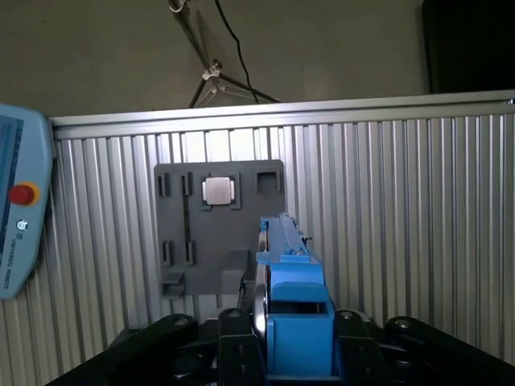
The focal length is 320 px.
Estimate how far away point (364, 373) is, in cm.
8.2
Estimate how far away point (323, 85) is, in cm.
131.4
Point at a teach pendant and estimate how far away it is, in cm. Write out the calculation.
Pixel: (21, 214)
Edge pixels: (26, 108), (26, 281)
Size in the image = 281 − 108 = 173 px
Actual size ≈ 26.3 cm
Depth = focal length × actual size ÷ size in the image = 320 × 26.3 ÷ 173 = 48.6 cm
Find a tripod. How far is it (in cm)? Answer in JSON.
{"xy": [214, 75], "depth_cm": 99.3}
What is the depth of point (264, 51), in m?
1.306
